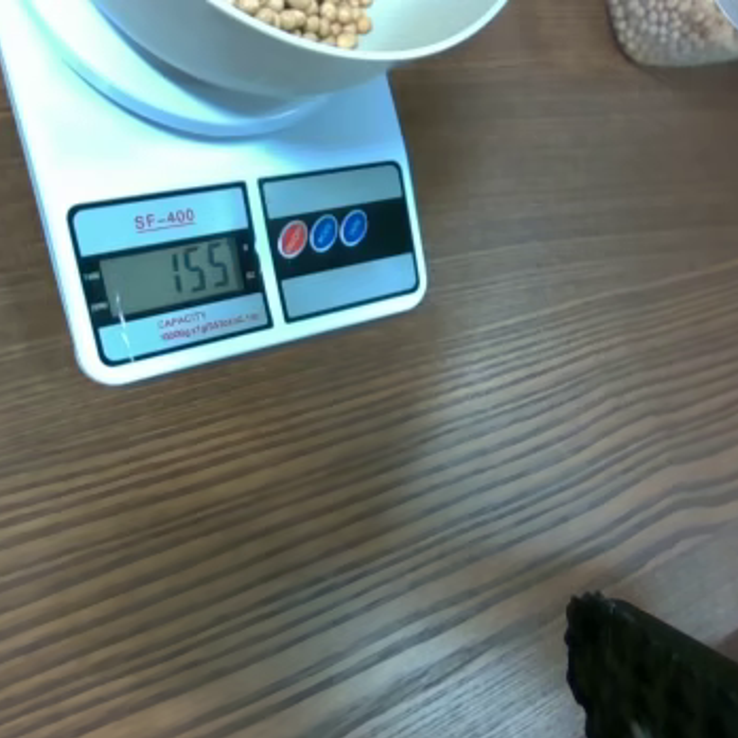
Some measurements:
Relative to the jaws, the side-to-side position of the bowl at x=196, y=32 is 0.7 inches left.
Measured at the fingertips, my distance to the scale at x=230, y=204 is 7.4 inches.
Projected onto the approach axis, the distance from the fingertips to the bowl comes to 5.4 inches.
